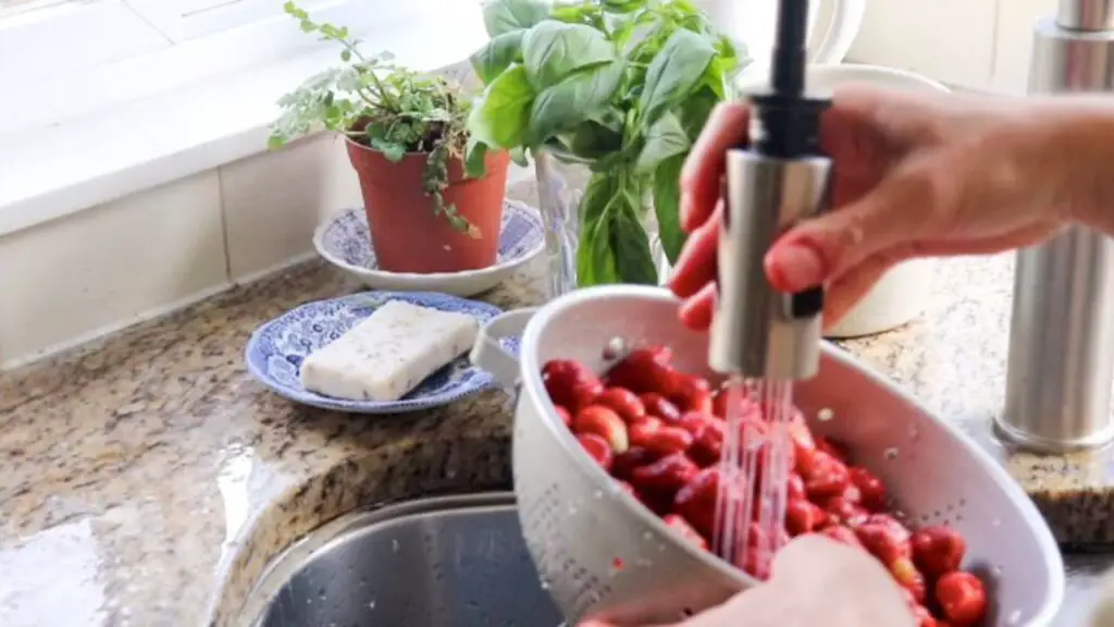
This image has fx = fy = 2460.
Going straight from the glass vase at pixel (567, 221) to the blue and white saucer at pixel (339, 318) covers 0.5 feet.
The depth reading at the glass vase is 4.5 feet.
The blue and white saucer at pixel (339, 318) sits 4.7 feet from the camera.
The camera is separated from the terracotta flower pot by 4.7 feet.
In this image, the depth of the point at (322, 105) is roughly 4.7 feet.
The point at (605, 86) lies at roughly 4.2 feet from the camera.
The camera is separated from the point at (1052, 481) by 4.2 feet.
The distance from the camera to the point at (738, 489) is 3.7 feet.
